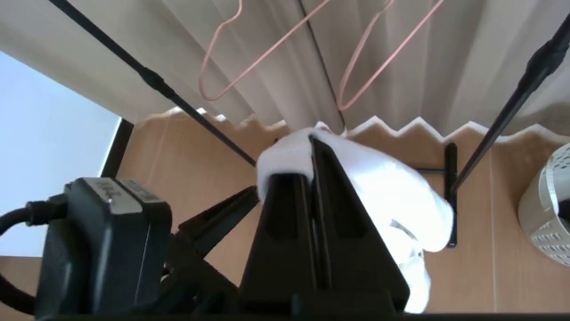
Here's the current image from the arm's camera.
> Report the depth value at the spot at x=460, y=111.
About 107.4 cm.
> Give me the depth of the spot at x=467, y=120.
About 116.4 cm.
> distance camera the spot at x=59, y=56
About 125.6 cm.
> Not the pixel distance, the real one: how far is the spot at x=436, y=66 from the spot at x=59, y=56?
About 151.3 cm.
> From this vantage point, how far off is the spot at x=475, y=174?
About 114.2 cm.
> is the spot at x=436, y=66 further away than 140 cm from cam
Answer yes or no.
No.
